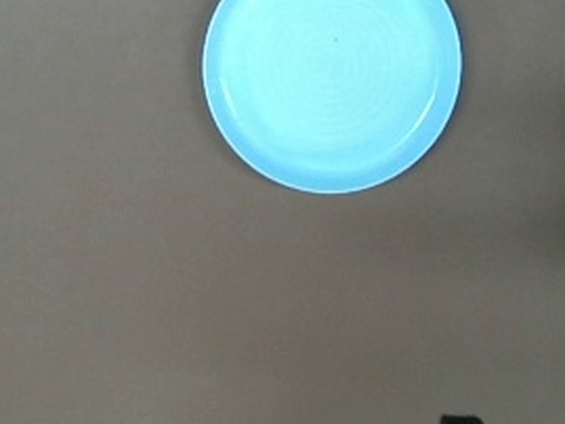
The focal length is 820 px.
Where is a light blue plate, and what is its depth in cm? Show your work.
Position in the image: (332, 45)
Edges: (202, 65), (461, 65)
Span in the image = 461 - 202 = 259 px
Physical span ~ 18.7 cm
Distance from the camera = focal length * physical span / span in the image = 820 * 18.7 / 259 = 59.2 cm
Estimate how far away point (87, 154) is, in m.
0.629
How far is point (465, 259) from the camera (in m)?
0.627
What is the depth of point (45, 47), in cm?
61.6
